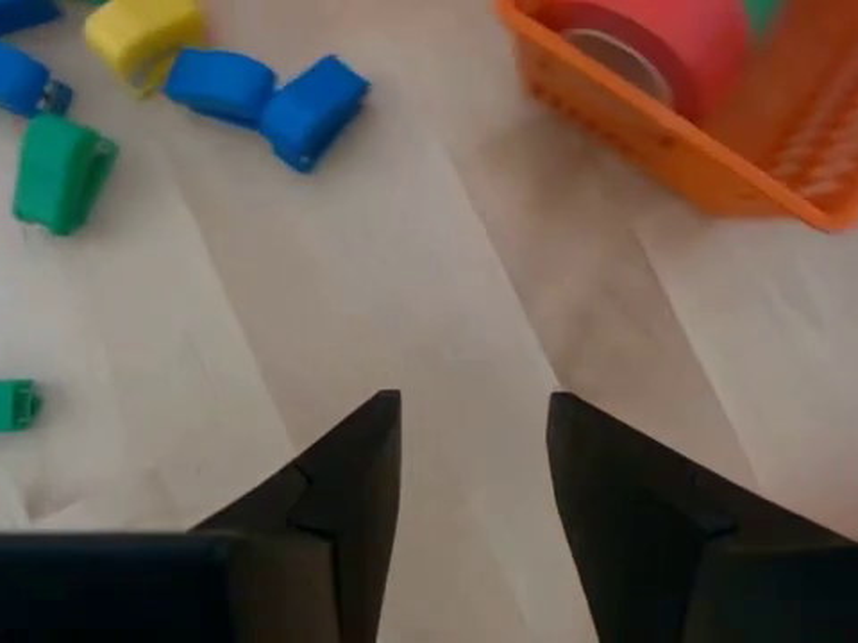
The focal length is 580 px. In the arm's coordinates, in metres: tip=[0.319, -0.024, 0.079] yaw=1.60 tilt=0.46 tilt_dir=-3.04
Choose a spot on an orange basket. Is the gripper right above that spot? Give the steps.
Orange basket: at (792, 154)
Where the gripper would land: (467, 400)
Gap right in the image ~ 0.107 m
Gap up in the image ~ 0.082 m
Image right, in the arm's axes = (cos(yaw), sin(yaw)) = (cos(1.60), sin(1.60)) = (-0.029, 1.000)
Image up, in the arm's axes = (-sin(yaw), cos(yaw)) = (-1.000, -0.029)
Move = gap right * image right + gap up * image up = 0.107 * (-0.029, 1.000) + 0.082 * (-1.000, -0.029) = (-0.085, 0.105) m
Goal = tip + move = (0.319, -0.024) + (-0.085, 0.105) = (0.234, 0.081) m
Length of the move = sqrt((-0.085)**2 + 0.105**2) = 0.135 m
Lined up (within 0.02 m)? 0.135 >= 0.02, so no
